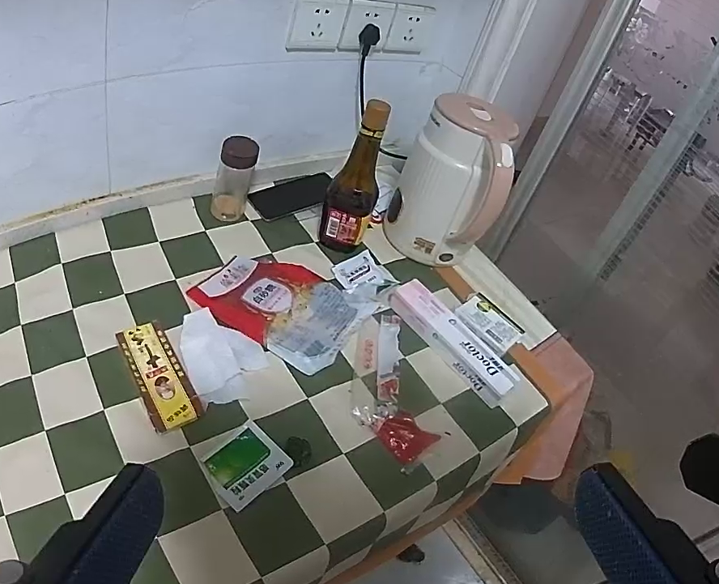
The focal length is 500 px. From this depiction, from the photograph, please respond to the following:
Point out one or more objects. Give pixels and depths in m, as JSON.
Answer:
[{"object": "kettle", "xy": [450, 191], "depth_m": 0.643}, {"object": "red wrapper", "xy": [406, 436], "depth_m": 0.521}, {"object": "green sachet", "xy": [248, 466], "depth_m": 0.461}]

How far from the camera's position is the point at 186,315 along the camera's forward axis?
1.711ft

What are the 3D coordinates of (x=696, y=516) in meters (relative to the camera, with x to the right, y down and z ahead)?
(0.625, 0.406, 0.695)

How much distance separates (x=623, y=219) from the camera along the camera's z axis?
2.363 feet

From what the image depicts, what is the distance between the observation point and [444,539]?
1282 mm

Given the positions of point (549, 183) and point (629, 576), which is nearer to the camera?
point (629, 576)

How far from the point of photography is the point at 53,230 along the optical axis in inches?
23.15

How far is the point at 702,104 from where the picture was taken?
538 mm

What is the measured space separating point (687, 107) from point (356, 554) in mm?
725

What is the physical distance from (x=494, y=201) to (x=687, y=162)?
316 millimetres

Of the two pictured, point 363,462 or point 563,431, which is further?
point 563,431

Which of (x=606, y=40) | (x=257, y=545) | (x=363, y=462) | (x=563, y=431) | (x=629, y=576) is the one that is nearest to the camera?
(x=629, y=576)

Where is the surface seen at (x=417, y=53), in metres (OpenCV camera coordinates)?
(0.093, -0.392, 0.747)

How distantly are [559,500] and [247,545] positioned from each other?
32.75 inches

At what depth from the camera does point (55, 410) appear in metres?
0.44

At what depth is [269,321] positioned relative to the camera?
0.59 metres

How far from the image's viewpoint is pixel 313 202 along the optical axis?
0.76 m

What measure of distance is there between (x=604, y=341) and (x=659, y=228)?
236 mm
